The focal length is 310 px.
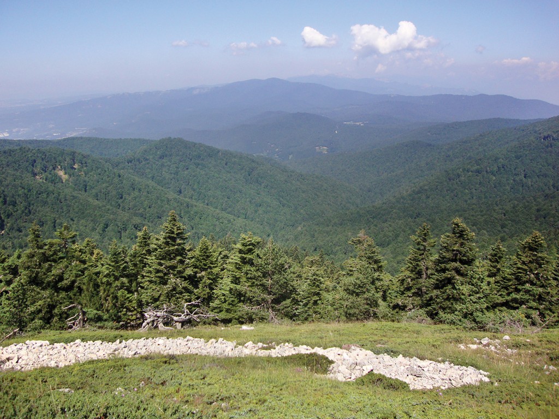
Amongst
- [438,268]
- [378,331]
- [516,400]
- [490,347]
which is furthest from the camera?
[438,268]

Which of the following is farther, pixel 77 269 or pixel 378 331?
pixel 77 269

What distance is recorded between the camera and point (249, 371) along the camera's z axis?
1198 centimetres

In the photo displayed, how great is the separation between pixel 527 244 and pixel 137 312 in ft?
107

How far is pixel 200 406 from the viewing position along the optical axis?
8.89 meters

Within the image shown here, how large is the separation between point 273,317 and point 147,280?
10578 millimetres

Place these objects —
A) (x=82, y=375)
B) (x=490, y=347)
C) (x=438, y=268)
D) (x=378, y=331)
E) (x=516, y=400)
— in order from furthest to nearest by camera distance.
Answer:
(x=438, y=268), (x=378, y=331), (x=490, y=347), (x=82, y=375), (x=516, y=400)

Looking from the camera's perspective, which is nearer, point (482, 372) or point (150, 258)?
point (482, 372)

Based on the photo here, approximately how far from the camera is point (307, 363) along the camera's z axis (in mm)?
12867

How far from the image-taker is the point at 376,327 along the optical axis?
19.2 meters

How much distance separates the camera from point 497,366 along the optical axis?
1177 cm

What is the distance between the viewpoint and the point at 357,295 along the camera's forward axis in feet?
79.2

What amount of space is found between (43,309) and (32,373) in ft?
45.4

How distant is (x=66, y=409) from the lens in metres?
8.01

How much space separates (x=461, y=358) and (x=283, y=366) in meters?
7.36

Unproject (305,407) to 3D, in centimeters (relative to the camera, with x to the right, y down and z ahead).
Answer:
(78, 582, 896)

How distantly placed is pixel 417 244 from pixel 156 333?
22.4 m

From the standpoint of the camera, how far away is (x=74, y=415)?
773 centimetres

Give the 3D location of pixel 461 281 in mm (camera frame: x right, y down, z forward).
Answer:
(13237, 5259, 22219)

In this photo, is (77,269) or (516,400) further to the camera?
(77,269)

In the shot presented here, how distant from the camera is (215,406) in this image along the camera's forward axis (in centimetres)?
902

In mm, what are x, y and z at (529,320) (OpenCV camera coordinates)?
(17341, 7696, 21172)

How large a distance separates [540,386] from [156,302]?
22.5 m
